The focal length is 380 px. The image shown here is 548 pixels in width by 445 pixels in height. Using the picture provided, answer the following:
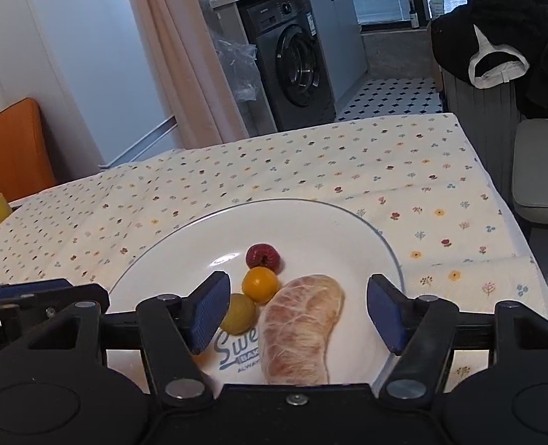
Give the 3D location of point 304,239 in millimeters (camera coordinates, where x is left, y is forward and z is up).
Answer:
(-22, 272, -12)

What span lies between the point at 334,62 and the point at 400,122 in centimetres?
190.9

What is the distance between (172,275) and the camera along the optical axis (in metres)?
0.286

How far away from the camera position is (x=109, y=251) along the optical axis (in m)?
0.379

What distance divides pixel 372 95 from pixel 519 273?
7.802 ft

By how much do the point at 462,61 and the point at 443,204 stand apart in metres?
0.819

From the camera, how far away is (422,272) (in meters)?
0.225

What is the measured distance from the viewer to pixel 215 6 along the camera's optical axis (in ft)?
4.519

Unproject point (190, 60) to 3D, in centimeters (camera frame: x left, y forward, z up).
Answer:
(29.1, 117.2, 54.1)

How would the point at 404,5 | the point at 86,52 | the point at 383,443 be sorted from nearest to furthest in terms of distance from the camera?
the point at 383,443 → the point at 86,52 → the point at 404,5

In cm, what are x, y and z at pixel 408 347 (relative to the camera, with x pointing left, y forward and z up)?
(-2.7, 7.1, -2.6)

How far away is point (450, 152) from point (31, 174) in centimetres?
115.8

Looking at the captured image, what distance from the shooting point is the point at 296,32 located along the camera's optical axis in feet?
5.682

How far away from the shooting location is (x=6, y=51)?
943mm

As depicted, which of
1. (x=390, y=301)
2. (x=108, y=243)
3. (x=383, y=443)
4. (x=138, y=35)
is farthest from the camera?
(x=138, y=35)

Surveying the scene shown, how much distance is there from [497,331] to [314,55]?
207.9 centimetres

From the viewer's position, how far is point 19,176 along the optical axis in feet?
3.412

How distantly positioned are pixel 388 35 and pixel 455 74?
169.8 cm

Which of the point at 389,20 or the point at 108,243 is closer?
the point at 108,243

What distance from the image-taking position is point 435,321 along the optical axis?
0.264 feet

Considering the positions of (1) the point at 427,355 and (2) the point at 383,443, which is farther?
(1) the point at 427,355

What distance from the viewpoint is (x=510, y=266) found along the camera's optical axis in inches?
7.63

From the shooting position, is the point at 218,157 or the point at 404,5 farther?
the point at 404,5
